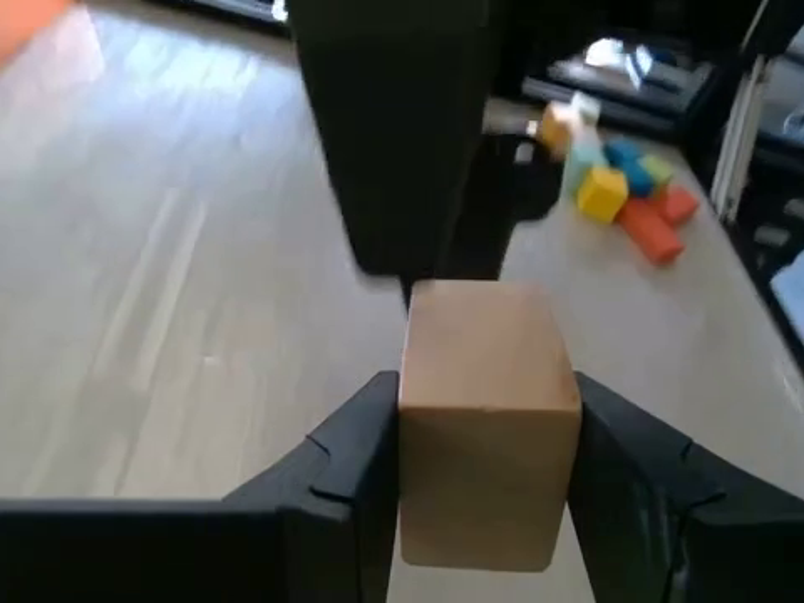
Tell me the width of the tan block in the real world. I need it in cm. Just about 2.9 centimeters.
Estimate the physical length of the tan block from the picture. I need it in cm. Best guess, 5.7 centimeters.
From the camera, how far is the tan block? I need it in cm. Approximately 8.5 centimeters.
